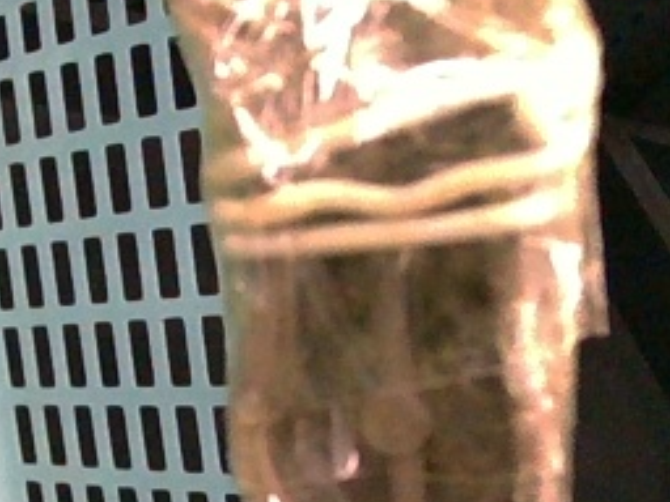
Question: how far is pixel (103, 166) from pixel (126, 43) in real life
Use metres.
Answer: Approximately 0.036 m.

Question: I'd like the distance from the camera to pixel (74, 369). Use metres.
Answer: Looks like 0.325 m.

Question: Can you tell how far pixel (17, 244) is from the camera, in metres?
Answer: That's 0.319 m.

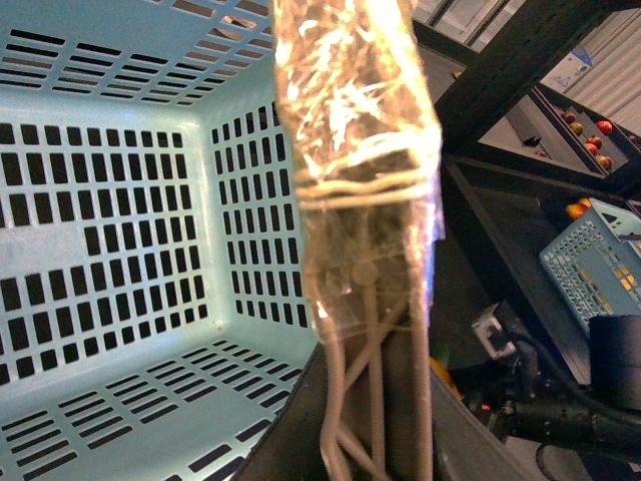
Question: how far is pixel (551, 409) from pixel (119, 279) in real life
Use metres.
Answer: Approximately 0.374 m.

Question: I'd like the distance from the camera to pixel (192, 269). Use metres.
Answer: Looks like 0.340 m.

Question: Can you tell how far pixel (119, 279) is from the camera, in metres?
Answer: That's 0.295 m.

